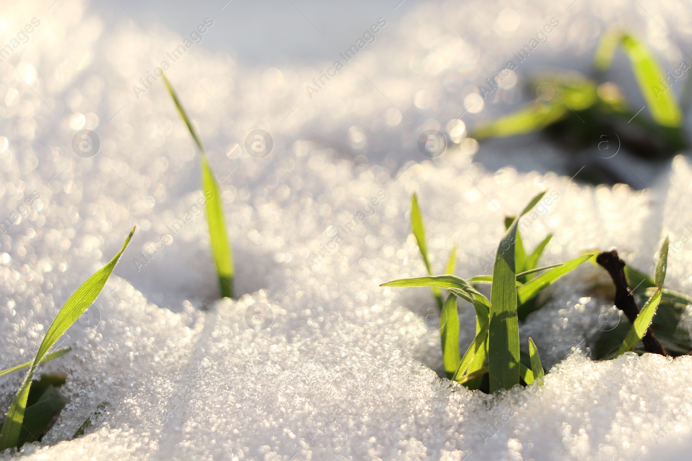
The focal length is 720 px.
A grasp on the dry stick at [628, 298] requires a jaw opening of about 0.5 centimetres.
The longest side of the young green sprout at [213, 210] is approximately 7.4 centimetres.
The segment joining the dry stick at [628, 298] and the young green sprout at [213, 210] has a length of 12.5 centimetres.
